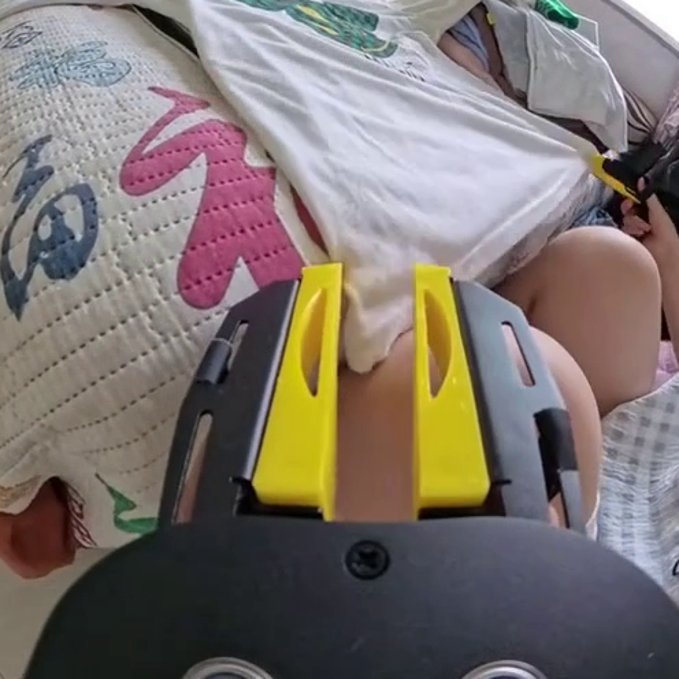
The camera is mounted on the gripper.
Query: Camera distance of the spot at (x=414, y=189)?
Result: Estimated at 237 mm.
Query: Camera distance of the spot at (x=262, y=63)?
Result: Estimated at 253 mm.
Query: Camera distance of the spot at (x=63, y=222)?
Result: Estimated at 136 mm.
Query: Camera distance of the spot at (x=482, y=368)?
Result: Estimated at 84 mm.
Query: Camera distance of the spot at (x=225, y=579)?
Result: Estimated at 51 mm.
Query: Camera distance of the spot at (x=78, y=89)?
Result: Estimated at 173 mm.
